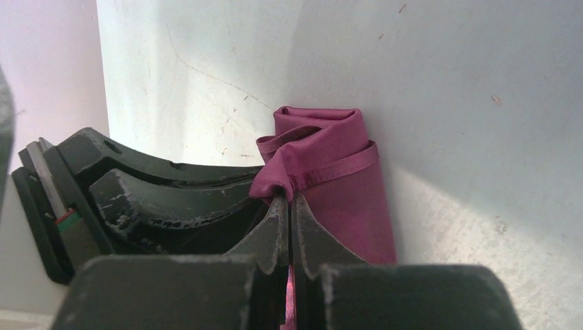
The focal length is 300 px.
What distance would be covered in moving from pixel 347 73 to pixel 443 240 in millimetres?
97

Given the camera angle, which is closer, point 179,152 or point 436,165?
point 436,165

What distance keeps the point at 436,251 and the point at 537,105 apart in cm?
7.8

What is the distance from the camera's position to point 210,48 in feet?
0.808

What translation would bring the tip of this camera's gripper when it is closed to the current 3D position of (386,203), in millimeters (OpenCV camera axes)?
(50, 3, 6)

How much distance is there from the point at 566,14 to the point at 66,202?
174 millimetres

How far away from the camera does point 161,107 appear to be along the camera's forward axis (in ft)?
1.126

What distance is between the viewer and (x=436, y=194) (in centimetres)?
14.0

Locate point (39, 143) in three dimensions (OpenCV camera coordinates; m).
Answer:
(-0.101, -0.009, 0.116)

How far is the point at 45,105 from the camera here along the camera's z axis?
513 mm

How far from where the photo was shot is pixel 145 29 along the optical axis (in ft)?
1.077

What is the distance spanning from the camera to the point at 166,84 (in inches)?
12.66

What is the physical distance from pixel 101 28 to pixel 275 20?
1.276ft

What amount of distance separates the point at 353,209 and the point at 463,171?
5.2cm

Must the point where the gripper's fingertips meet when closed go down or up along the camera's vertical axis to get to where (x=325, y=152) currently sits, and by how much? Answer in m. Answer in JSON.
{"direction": "up", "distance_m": 0.023}

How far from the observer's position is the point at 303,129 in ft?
0.536

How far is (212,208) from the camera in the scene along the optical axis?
0.124m

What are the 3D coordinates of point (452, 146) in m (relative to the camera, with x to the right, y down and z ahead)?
(0.070, -0.008, 0.130)

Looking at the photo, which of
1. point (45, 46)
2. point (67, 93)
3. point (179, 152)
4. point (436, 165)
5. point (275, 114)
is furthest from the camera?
point (67, 93)

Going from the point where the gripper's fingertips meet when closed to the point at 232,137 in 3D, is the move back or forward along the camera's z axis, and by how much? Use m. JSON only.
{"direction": "forward", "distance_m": 0.103}

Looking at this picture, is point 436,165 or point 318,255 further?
point 436,165

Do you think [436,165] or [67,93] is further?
[67,93]

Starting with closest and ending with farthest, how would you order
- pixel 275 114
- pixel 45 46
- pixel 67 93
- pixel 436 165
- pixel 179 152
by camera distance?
pixel 436 165, pixel 275 114, pixel 179 152, pixel 45 46, pixel 67 93

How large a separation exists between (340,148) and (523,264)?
0.296 feet

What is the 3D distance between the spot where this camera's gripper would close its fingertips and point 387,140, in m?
0.058

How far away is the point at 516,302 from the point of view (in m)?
0.126

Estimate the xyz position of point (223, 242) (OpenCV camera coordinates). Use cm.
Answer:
(-3.3, 3.6, 14.0)
